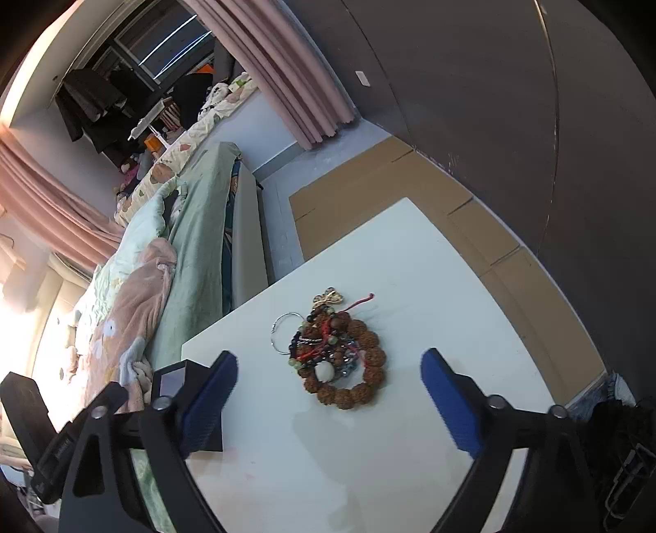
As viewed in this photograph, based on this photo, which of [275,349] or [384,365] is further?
[275,349]

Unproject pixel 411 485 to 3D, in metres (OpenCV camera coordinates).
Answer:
(0.069, 0.169, 0.148)

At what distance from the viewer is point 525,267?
0.558m

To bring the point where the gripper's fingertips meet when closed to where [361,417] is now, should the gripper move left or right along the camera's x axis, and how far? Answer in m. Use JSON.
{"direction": "right", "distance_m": 0.030}

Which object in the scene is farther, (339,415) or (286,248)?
(286,248)

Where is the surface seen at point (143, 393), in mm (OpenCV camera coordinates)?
(-374, 229, 373)

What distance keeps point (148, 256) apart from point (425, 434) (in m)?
0.771

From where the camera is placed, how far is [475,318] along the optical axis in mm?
192

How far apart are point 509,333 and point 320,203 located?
111.4cm

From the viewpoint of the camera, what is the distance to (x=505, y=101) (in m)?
0.328

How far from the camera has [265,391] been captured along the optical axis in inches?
10.54

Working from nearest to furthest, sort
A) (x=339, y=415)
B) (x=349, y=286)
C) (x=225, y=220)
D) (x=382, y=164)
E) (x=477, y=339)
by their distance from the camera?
1. (x=477, y=339)
2. (x=339, y=415)
3. (x=349, y=286)
4. (x=225, y=220)
5. (x=382, y=164)

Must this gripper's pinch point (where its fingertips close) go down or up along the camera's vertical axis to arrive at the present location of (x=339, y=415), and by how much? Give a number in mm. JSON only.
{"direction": "down", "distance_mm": 90}

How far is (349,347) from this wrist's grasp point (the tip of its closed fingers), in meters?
0.105

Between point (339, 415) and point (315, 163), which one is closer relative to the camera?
point (339, 415)

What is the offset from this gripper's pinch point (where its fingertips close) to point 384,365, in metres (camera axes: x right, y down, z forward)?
(0.051, 0.041, 0.088)

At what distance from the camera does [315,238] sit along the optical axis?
1.070 meters

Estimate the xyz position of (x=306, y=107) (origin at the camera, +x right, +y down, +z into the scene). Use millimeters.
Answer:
(-132, -1052, 1262)

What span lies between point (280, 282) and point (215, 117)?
152.6 centimetres

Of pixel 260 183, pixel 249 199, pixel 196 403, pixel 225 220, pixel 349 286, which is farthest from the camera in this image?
pixel 260 183

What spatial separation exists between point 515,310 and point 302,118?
1.449m

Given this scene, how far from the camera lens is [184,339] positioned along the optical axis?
43.1 centimetres

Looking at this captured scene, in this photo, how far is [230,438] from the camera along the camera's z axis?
25.4 centimetres

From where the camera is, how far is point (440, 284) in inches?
8.85

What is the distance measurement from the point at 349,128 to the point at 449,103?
1.102 meters

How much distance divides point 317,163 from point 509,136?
3.904 ft

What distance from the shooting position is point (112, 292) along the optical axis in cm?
77.3
